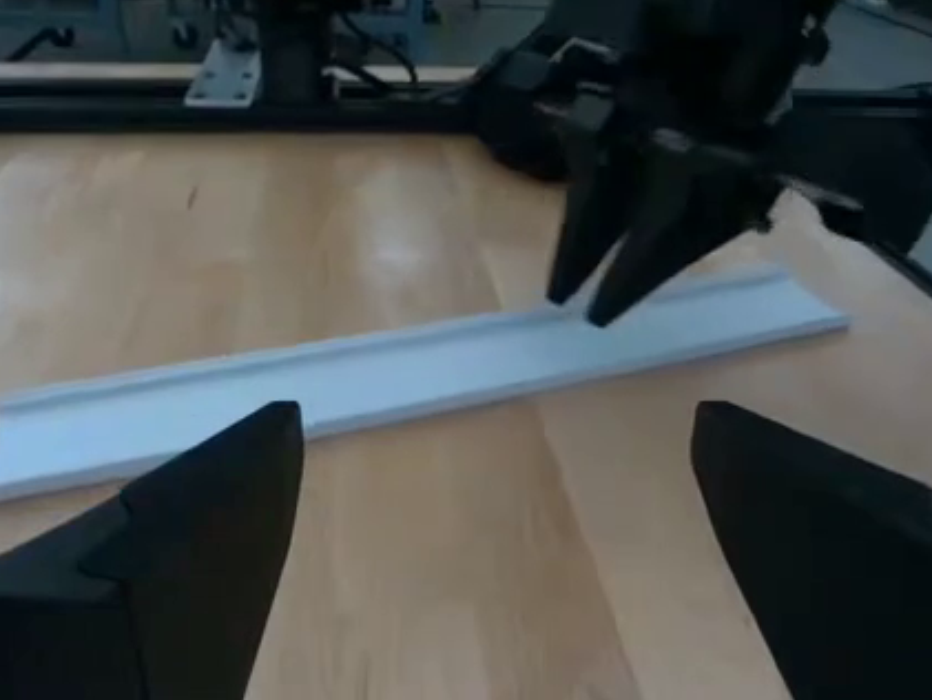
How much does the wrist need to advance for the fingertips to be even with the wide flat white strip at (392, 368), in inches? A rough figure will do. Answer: around 8 in
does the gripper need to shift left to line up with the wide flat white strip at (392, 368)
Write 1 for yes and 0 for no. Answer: 1
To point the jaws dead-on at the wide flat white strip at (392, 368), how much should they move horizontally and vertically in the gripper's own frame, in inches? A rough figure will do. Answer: 1 in left; 3 in down
